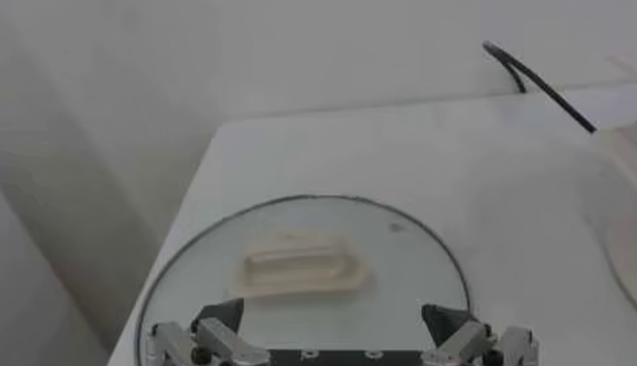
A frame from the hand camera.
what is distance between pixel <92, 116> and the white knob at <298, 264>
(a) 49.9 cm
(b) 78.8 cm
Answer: (a)
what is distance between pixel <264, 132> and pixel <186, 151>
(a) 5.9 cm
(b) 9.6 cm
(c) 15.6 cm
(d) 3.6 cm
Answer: (c)
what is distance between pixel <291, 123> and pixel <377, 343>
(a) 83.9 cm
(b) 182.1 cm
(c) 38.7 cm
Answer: (c)
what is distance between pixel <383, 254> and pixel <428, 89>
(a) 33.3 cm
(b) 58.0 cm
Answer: (a)
